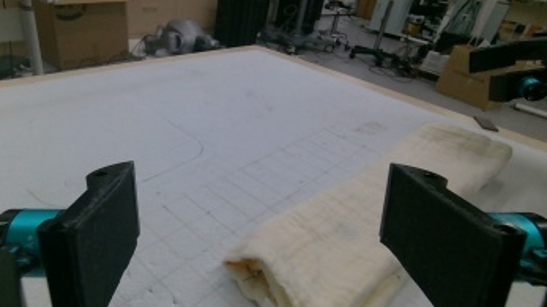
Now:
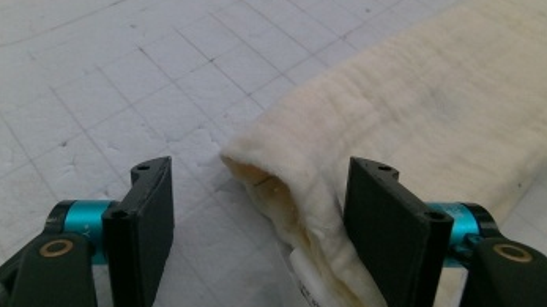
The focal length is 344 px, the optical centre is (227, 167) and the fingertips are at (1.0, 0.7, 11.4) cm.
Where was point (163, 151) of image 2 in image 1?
[183, 265]
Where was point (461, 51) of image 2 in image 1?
[353, 202]
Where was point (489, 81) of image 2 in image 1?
[370, 217]
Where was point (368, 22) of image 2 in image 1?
[301, 189]
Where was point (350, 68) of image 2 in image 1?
[291, 213]
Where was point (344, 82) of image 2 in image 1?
[288, 219]
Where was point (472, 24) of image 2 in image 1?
[358, 188]
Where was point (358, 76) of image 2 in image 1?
[296, 216]
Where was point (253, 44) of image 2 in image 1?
[232, 203]
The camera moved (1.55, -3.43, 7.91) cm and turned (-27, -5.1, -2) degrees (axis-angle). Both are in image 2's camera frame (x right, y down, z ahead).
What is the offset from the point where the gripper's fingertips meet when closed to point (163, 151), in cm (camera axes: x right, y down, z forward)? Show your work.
Match in image 1: (183, 265)
Lens distortion: small
Corrected for the turn = (183, 265) rotated by (27, 5.1, 2) degrees = (214, 98)
Disparity in y = 98 - 151 = -53 px
Pixels from centre = 98 - 167 = -69 px
Depth = (focal length × move down - pixels from centre × move ahead) / disparity = (344 × (-3.43) - (-69) × 7.91) / (-53) = (-1179.92 - (-545.79)) / (-53) = -634.13 / (-53) = 12.0 cm
Right of the camera = (x - centre x) × depth / focal length = (163 - 227) × 12.0 / 344 = -2.2 cm
Down from the camera = (y - centre y) × depth / focal length = (151 - 167) × 12.0 / 344 = -0.6 cm
From the fingertips = (right, down, depth) - fingertips = (-2.2, -0.6, 12.0) - (1.0, 0.7, 11.4) = (-3.2, -1.3, 0.6) cm
Is that point where the fingertips would close? maybe
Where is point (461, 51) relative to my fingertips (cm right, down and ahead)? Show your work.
Match in image 1: (353, 202)
Lens distortion: small
Corrected for the turn = (353, 202) rotated by (27, 5.1, 2) degrees = (401, 37)
Disparity in x = 401 - 461 = -60 px
Pixels from centre = 401 - 227 = 174 px
Depth = (focal length × move right - pixels from centre × move ahead) / disparity = (344 × 1.55 - 174 × 7.91) / (-60) = (533.2 - 1376.34) / (-60) = -843.14 / (-60) = 14.1 cm
Right of the camera = (x - centre x) × depth / focal length = (461 - 227) × 14.1 / 344 = 9.6 cm
Down from the camera = (y - centre y) × depth / focal length = (51 - 167) × 14.1 / 344 = -4.8 cm
From the fingertips = (right, down, depth) - fingertips = (9.6, -4.8, 14.1) - (1.0, 0.7, 11.4) = (8.6, -5.5, 2.7) cm
Is that point where the fingertips would close? no
